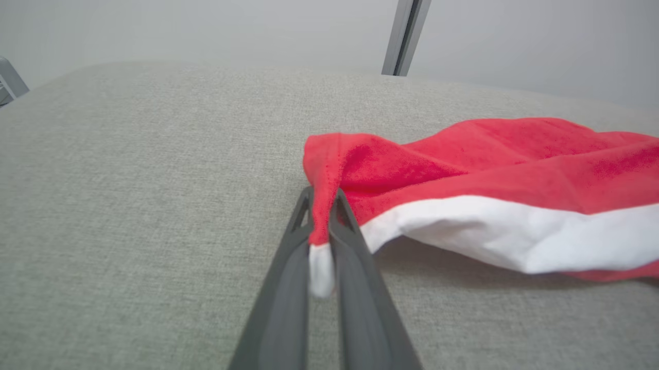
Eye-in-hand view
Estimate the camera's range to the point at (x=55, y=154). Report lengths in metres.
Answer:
0.179 metres
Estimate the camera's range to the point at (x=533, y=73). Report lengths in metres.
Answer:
0.588 metres
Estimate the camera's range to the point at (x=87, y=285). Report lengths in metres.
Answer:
0.116 metres
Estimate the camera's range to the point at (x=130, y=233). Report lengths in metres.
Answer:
0.137 metres
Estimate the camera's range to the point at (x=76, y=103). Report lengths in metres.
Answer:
0.235 metres
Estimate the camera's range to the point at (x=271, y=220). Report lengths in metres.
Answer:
0.148 metres
